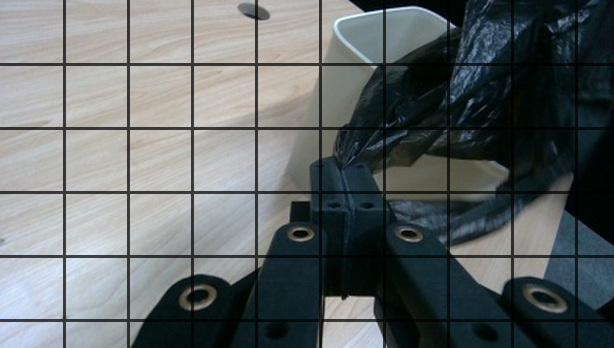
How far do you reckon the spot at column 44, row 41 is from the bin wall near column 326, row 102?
29.6 cm
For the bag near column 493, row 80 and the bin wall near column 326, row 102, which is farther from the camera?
the bin wall
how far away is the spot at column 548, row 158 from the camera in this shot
12.2 cm
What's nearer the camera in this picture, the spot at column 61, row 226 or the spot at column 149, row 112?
the spot at column 61, row 226
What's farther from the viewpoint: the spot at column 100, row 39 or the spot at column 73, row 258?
the spot at column 100, row 39
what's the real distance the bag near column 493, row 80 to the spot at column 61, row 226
26.9 cm
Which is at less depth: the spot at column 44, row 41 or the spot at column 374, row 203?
the spot at column 374, row 203
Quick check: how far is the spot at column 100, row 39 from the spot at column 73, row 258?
25.0 cm
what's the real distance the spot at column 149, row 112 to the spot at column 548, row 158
30.5 cm
